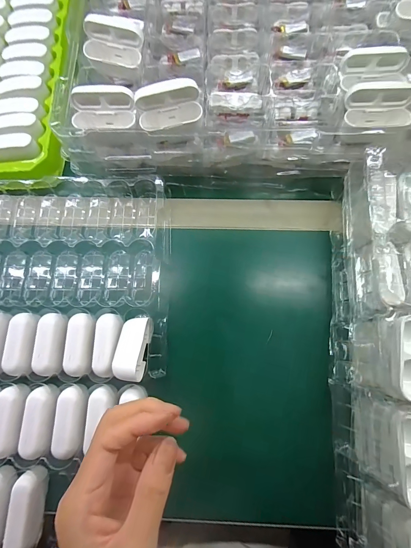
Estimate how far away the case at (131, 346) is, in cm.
29.0
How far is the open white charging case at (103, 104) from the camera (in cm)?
30.5
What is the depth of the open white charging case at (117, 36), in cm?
32.4
